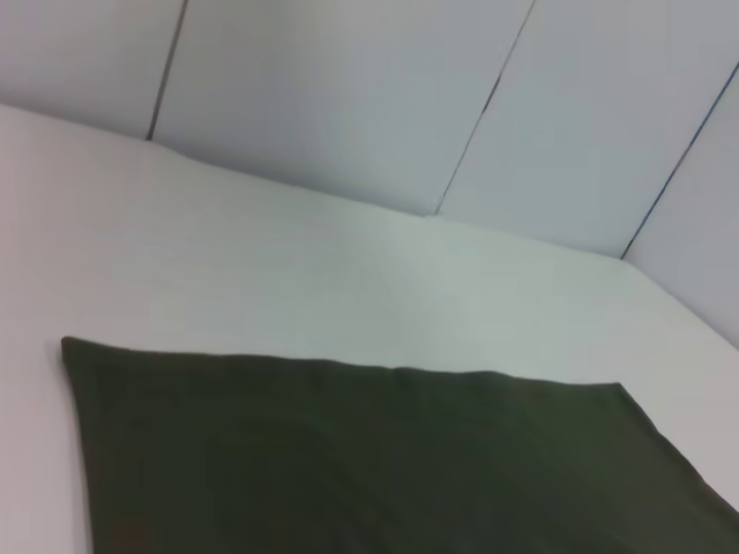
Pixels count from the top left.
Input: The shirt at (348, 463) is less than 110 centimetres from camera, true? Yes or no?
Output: Yes.
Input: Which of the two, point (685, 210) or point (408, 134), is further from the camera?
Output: Point (685, 210).
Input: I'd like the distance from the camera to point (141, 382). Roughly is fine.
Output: ~43 centimetres.
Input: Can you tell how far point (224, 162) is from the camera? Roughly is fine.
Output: ~80 centimetres.
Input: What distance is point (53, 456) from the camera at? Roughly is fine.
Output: ~36 centimetres.
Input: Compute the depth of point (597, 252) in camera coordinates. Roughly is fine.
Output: ~109 centimetres.
